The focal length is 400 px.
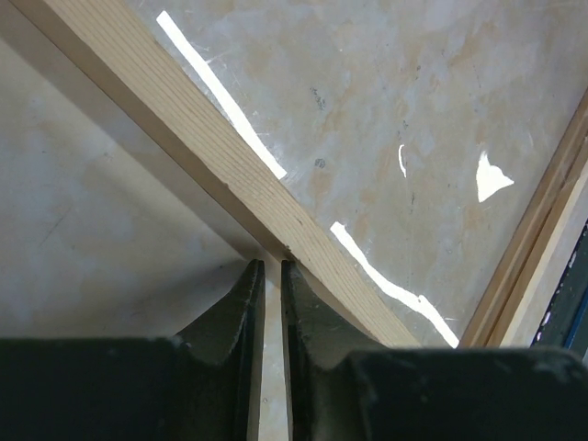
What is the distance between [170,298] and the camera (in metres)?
0.133

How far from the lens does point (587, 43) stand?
0.326 m

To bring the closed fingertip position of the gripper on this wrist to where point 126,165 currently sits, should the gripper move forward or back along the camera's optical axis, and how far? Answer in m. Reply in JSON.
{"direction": "back", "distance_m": 0.031}

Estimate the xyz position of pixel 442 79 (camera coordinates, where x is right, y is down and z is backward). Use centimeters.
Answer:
(7.8, -7.4, -21.2)

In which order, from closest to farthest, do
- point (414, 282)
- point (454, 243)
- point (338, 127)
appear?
1. point (338, 127)
2. point (414, 282)
3. point (454, 243)

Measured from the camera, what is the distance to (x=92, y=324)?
0.118 metres

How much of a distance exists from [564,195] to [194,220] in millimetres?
307

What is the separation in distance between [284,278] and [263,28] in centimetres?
8.9

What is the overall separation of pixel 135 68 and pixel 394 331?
0.161 m

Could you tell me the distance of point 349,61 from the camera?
169mm

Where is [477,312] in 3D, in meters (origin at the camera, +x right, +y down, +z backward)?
(0.123, 0.062, -0.273)

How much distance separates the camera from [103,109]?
0.112 meters

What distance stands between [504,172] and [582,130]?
0.375 feet

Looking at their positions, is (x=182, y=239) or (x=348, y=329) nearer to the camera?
(x=348, y=329)

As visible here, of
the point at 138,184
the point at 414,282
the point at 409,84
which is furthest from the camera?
the point at 414,282

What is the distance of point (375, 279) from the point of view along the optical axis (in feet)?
0.658

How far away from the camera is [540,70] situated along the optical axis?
28.2 cm

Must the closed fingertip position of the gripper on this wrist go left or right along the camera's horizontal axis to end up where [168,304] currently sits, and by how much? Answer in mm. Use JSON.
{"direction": "left", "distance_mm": 35}

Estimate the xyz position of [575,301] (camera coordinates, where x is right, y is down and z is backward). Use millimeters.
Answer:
(275, 80, -399)

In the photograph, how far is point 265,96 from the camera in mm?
146

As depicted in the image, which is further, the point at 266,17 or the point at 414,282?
the point at 414,282

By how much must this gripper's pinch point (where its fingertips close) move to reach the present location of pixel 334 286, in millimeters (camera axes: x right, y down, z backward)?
(24, 6, -7)

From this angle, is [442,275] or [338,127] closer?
[338,127]

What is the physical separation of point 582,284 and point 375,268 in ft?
1.044

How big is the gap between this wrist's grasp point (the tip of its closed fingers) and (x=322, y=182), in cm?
4.5

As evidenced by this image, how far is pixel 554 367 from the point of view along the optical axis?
3.4 centimetres
